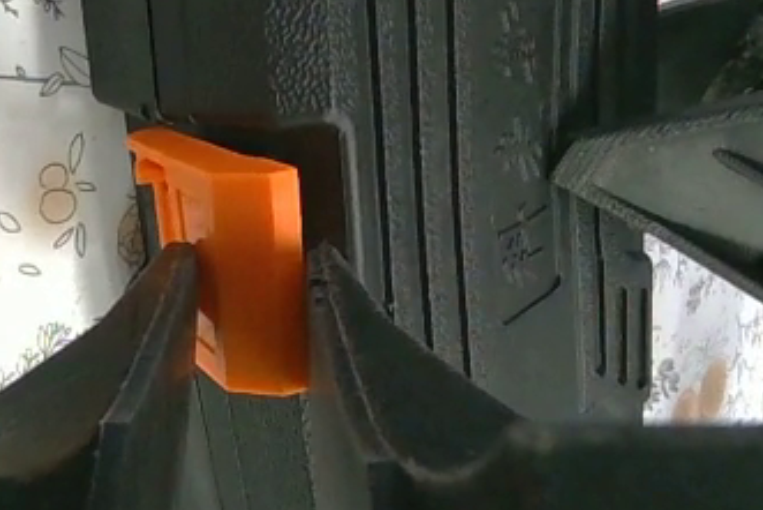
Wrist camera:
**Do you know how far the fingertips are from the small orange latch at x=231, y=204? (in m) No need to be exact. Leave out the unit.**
0.02

